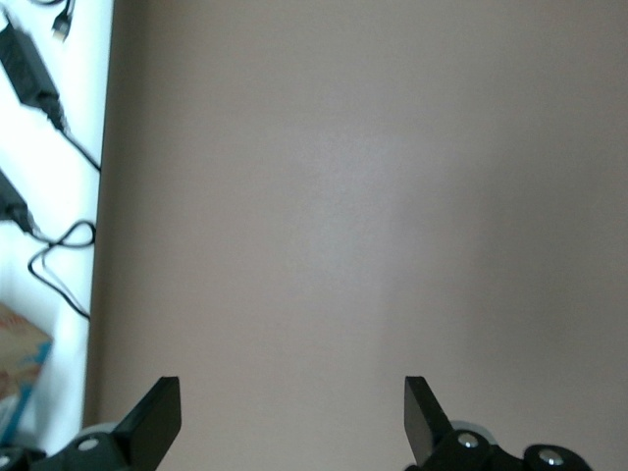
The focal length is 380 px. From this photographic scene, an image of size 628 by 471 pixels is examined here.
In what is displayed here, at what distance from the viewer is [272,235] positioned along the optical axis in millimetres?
497

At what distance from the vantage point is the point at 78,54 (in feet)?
1.652

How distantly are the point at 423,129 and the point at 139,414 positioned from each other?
419 mm

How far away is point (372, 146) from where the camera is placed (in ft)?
1.516

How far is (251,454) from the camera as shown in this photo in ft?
1.718

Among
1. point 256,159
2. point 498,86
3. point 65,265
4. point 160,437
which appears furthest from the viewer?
point 65,265

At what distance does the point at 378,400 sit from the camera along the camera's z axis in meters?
0.480

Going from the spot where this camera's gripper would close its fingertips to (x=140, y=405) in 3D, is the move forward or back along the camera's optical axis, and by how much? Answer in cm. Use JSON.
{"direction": "back", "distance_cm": 3.9}

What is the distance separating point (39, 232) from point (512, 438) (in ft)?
2.232

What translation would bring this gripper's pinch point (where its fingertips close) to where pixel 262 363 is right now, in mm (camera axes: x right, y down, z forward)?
(-63, 104, 347)

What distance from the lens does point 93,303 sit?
1.846 ft

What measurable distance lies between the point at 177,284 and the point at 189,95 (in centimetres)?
25.8

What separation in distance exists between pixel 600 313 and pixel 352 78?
0.391 meters

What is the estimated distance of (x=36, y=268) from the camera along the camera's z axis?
0.544 meters

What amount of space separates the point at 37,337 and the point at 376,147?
0.541m

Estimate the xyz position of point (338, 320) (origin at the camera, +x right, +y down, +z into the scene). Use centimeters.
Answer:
(2.7, 10.3, 48.5)

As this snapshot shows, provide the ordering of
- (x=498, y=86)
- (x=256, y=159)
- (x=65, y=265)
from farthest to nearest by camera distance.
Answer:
(x=65, y=265) > (x=256, y=159) > (x=498, y=86)

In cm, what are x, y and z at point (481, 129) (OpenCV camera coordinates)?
(18.8, -12.7, 43.4)

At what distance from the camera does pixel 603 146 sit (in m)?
0.408

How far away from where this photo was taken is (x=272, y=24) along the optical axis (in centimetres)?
47.9

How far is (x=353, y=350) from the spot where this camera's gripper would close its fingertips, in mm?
333

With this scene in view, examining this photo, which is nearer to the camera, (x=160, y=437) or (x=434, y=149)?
(x=160, y=437)

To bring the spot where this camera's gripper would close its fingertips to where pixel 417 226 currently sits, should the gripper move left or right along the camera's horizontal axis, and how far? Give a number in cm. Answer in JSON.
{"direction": "right", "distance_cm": 13.1}

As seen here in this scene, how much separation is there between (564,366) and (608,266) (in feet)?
0.402

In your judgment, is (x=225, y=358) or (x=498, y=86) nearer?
(x=498, y=86)

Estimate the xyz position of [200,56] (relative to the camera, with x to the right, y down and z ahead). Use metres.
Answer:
(-0.155, -0.244, 0.503)

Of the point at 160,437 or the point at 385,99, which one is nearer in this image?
the point at 160,437
